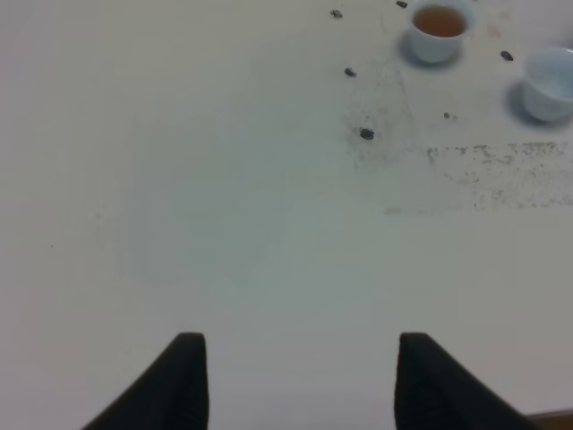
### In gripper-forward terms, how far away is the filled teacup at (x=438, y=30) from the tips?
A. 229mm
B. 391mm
B. 391mm

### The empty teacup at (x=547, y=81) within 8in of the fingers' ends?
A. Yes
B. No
B. No

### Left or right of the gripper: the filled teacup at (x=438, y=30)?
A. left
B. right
B. right

